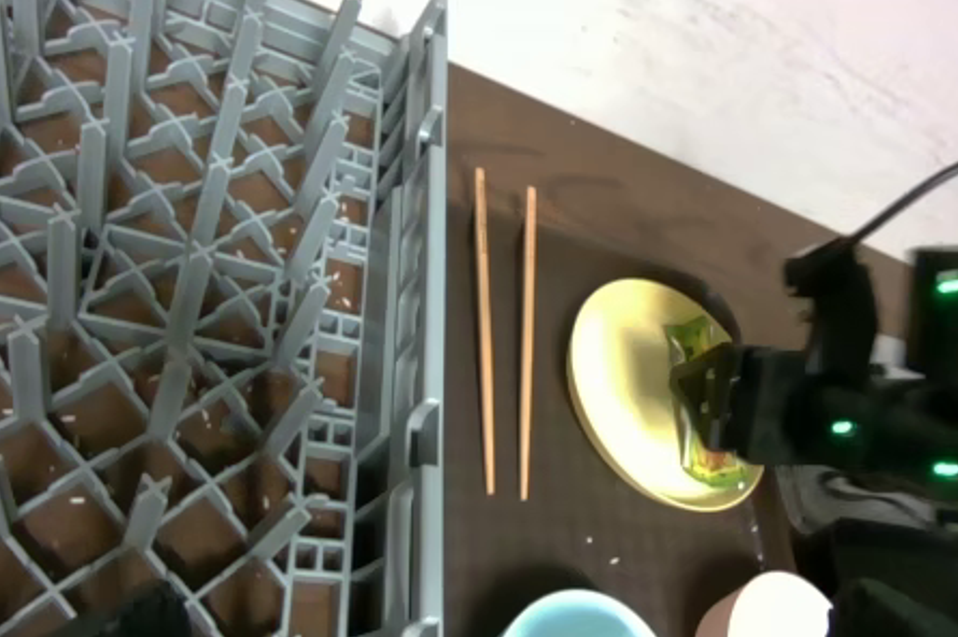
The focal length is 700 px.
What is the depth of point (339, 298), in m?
0.420
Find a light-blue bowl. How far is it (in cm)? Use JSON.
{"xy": [578, 629], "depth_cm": 37.8}
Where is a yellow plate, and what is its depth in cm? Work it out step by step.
Pixel: (616, 356)
Endpoints: (628, 280), (685, 508)
Size in the image = sqrt((685 - 628)^2 + (508 - 280)^2) = 235 px
Real size ≈ 17.6 cm
Distance from the camera = focal length * real size / size in the image = 700 * 17.6 / 235 = 52.4 cm
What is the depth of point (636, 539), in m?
0.464
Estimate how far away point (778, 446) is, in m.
0.405
